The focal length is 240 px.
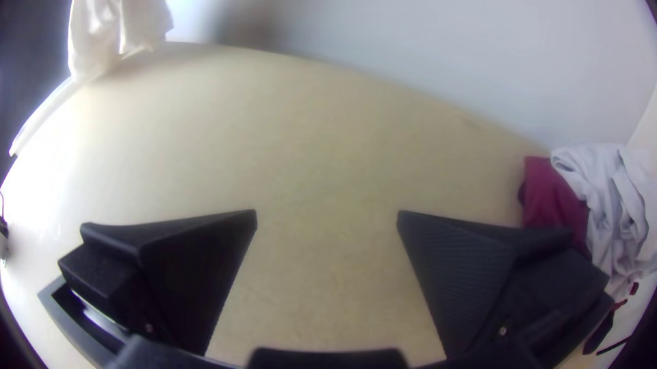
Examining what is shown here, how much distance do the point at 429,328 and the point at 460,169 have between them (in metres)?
0.188

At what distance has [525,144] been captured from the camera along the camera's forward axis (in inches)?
12.25

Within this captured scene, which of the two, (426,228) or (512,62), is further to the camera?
(512,62)

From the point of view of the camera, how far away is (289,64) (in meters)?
0.393

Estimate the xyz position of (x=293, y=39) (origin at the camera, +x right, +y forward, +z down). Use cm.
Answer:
(-8.6, 50.9, -28.0)

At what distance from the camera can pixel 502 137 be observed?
0.313 metres

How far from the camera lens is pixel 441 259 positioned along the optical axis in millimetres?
72

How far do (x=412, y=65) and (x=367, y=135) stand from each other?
26.7 cm

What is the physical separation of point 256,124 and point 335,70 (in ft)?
0.614

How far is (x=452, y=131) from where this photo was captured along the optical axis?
1.005 ft

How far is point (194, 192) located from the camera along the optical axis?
20.2 cm

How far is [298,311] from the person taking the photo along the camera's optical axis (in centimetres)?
14.4

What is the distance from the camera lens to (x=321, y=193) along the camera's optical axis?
0.218 m

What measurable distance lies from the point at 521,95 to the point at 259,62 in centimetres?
54.4

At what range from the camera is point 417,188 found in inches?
9.10

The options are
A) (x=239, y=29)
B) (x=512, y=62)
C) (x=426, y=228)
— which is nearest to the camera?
(x=426, y=228)

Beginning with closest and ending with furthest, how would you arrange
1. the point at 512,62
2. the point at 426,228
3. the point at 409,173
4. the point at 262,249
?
1. the point at 426,228
2. the point at 262,249
3. the point at 409,173
4. the point at 512,62

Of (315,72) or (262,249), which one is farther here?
(315,72)

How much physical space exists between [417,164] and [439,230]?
0.191 meters

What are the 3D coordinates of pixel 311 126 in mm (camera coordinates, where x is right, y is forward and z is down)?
(-21, 281, -36)

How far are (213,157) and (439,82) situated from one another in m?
0.445

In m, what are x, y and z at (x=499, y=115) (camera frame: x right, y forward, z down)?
(0.385, 0.422, -0.094)
